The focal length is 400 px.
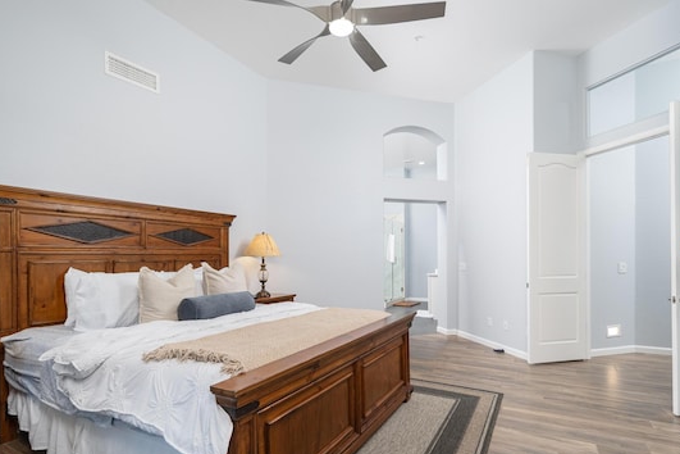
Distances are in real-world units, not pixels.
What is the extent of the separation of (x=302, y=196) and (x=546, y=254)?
296 centimetres

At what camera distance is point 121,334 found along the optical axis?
2203 mm

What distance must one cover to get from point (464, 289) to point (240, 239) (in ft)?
10.5

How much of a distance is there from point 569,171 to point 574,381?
2231 mm

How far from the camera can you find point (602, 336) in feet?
15.4

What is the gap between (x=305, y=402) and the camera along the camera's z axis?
1.92m

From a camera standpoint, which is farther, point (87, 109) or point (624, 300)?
point (624, 300)

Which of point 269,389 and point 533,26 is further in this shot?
point 533,26

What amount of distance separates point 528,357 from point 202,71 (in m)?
4.62

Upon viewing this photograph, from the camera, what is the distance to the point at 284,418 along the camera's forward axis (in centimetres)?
177

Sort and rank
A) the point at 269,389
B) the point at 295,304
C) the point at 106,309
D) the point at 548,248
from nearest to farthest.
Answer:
the point at 269,389 → the point at 106,309 → the point at 295,304 → the point at 548,248

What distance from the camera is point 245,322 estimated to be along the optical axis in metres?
2.67

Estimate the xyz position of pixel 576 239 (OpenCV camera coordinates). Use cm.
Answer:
(265, 14, 449)

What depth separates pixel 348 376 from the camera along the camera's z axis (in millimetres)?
2343

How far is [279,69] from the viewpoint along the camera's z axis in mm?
4916

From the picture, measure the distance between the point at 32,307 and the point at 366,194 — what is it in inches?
153

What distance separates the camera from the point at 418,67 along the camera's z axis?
4.81m

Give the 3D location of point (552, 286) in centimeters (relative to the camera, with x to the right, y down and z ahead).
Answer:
(234, 66, 441)

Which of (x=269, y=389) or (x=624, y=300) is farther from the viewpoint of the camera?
(x=624, y=300)

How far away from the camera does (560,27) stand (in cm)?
401

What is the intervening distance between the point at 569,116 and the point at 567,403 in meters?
3.13

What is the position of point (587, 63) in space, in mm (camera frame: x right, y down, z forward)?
(2774, -1832, 4534)

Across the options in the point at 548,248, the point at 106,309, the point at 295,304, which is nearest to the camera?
the point at 106,309
